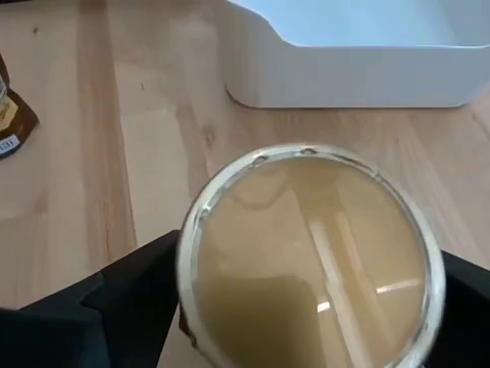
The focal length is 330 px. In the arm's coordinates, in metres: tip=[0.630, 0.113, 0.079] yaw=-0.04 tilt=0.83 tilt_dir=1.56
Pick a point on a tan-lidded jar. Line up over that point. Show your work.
Tan-lidded jar: at (312, 257)
Going straight down, the gripper lands at: (285, 242)
Offset right in the image: about 0.004 m
Offset up in the image: about -0.014 m
Image right, in the arm's axes = (cos(yaw), sin(yaw)) = (cos(-0.04), sin(-0.04)) = (0.999, -0.040)
Image up, in the arm's axes = (-sin(yaw), cos(yaw)) = (0.040, 0.999)
Move = offset right * image right + offset up * image up = 0.004 * (0.999, -0.040) + (-0.014) * (0.040, 0.999) = (0.003, -0.014) m
Target = tip + move = (0.630, 0.113) + (0.003, -0.014) = (0.633, 0.099) m
Length of the move = sqrt(0.003^2 + (-0.014)^2) = 0.014 m
Lined up before moving (within 0.02 m)? 0.014 < 0.02, so yes
